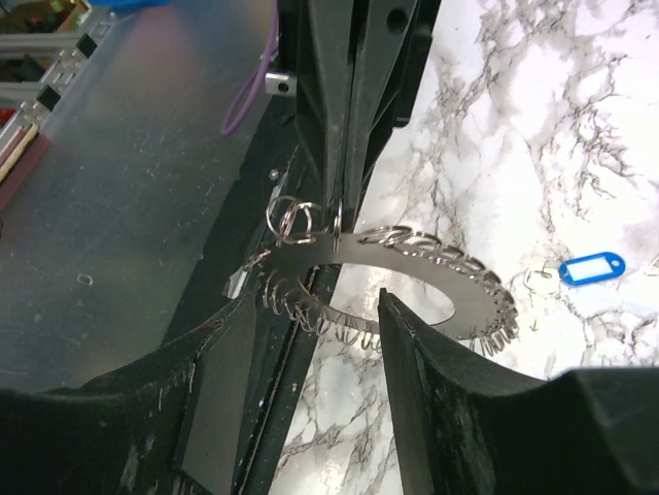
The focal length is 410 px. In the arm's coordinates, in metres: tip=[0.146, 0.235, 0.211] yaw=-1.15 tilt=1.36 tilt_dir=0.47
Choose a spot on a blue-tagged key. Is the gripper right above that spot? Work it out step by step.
Blue-tagged key: at (598, 267)
Spot straight below the gripper: (383, 388)
Gap right in the image ≈ 0.178 m
Gap up in the image ≈ 0.081 m
Image right, in the arm's axes = (cos(yaw), sin(yaw)) = (cos(-1.15), sin(-1.15)) = (0.408, -0.913)
Image up, in the arm's axes = (-sin(yaw), cos(yaw)) = (0.913, 0.408)
Move = gap right × image right + gap up × image up = 0.178 × (0.408, -0.913) + 0.081 × (0.913, 0.408) = (0.147, -0.129) m
Goal = tip + move = (0.146, 0.235) + (0.147, -0.129) = (0.293, 0.106) m
Distance to move = √(0.147² + (-0.129)²) = 0.196 m
Lined up (within 0.02 m)? 0.196 ≥ 0.02, so no
